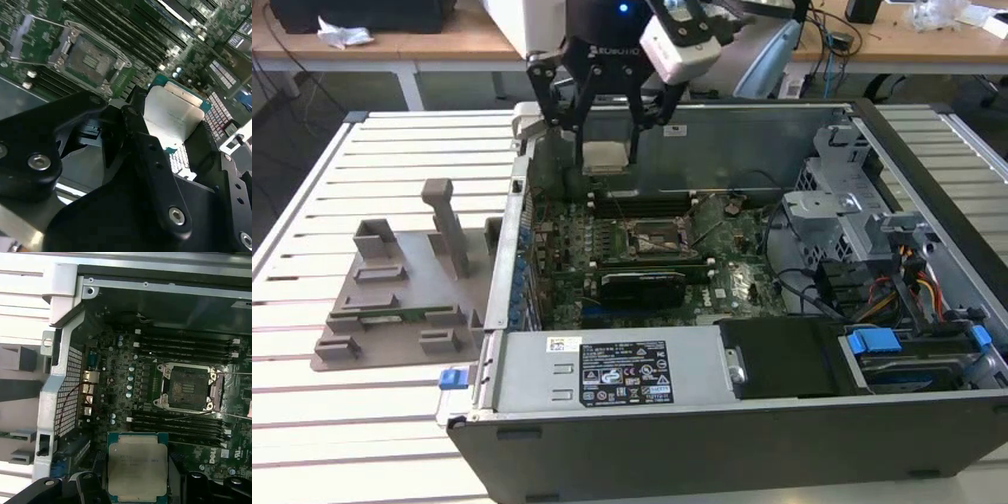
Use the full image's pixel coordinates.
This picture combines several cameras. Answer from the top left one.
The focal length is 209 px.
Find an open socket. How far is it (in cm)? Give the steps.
Pixel: (88, 61)
Endpoints: (62, 73), (82, 25)
Span in pixels = √((82 - 62)² + (73 - 25)²) = 52 px
Physical span ≈ 7.7 cm
Distance from the camera = focal length × physical span / span in pixels = 209 × 7.7 / 52 = 30.9 cm
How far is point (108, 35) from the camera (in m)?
0.28
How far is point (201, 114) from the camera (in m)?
0.15
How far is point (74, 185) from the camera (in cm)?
23.8
